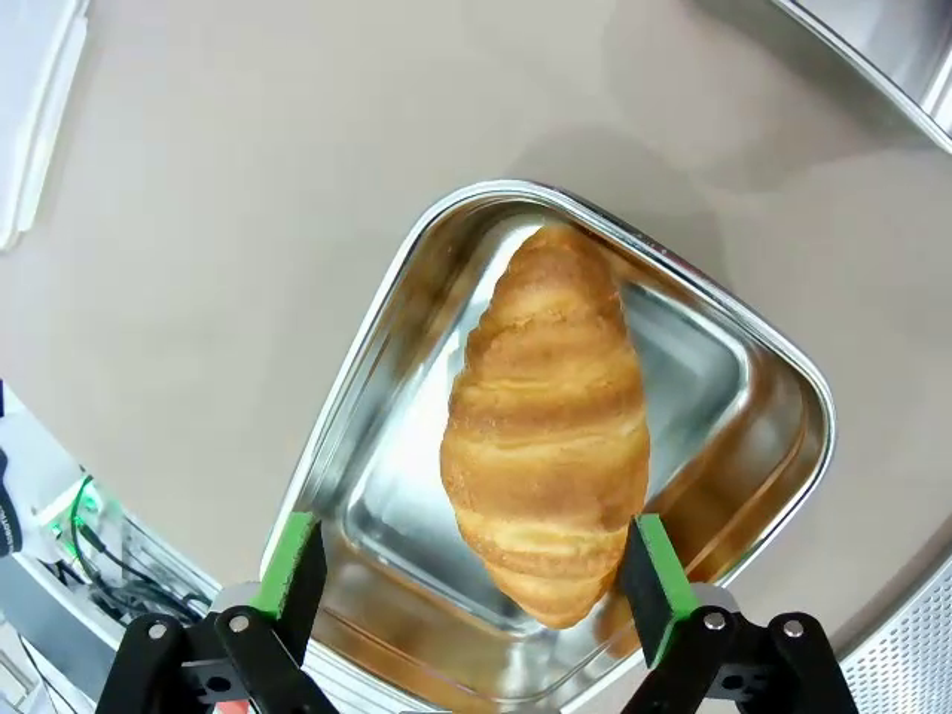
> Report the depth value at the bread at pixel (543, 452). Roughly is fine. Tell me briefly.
I'd estimate 15 cm.
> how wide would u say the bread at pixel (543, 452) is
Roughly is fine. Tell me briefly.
Around 6 cm, I'd say.
